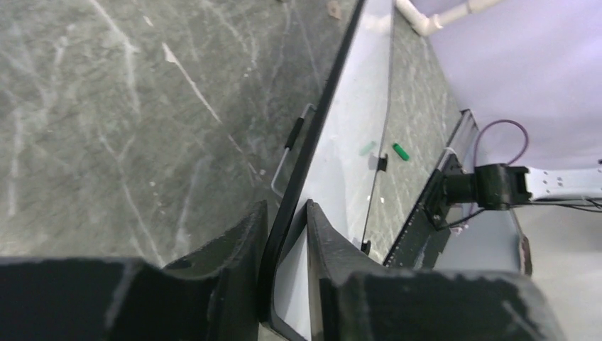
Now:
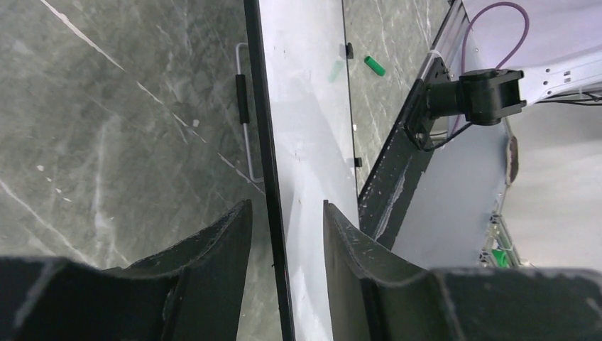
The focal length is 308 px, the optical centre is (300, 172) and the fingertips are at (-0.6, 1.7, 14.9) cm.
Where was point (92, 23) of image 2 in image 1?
[209, 89]
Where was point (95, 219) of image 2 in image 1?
[177, 233]
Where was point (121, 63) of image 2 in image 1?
[220, 119]
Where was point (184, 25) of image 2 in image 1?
[266, 99]
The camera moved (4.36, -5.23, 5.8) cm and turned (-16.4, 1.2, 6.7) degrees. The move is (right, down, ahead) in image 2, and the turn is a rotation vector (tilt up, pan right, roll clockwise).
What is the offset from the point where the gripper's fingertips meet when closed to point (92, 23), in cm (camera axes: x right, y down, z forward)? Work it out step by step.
In image 1: (209, 89)
Lens distortion: small
Corrected for the turn = (209, 89) rotated by (16.4, -1.2, -6.7) degrees = (174, -3)
Parallax in x = 174 - 92 = 82 px
Pixels from centre = 174 - 300 = -126 px
Depth = (focal length * move right - pixels from centre * move ahead) / parallax = (308 * 4.36 - (-126) * 5.8) / 82 = (1342.88 - (-730.8)) / 82 = 2073.68 / 82 = 25.3 cm
Right of the camera ~ -17.4 cm
Down from the camera ~ -12.4 cm
From the fingertips = (right, down, depth) - fingertips = (-17.4, -12.4, 25.3) - (-0.6, 1.7, 14.9) = (-16.8, -14.1, 10.4) cm
If I closed now, would that point be between the fingertips? no
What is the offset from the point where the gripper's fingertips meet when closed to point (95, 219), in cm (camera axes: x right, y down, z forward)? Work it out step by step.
In image 1: (177, 233)
Lens distortion: small
Corrected for the turn = (177, 233) rotated by (16.4, -1.2, -6.7) degrees = (175, 158)
Parallax in x = 175 - 95 = 80 px
Pixels from centre = 175 - 300 = -125 px
Depth = (focal length * move right - pixels from centre * move ahead) / parallax = (308 * 4.36 - (-125) * 5.8) / 80 = (1342.88 - (-725)) / 80 = 2067.88 / 80 = 25.8 cm
Right of the camera ~ -17.4 cm
Down from the camera ~ 4.0 cm
From the fingertips = (right, down, depth) - fingertips = (-17.4, 4.0, 25.8) - (-0.6, 1.7, 14.9) = (-16.8, 2.3, 10.9) cm
If I closed now, would that point be between the fingertips? no
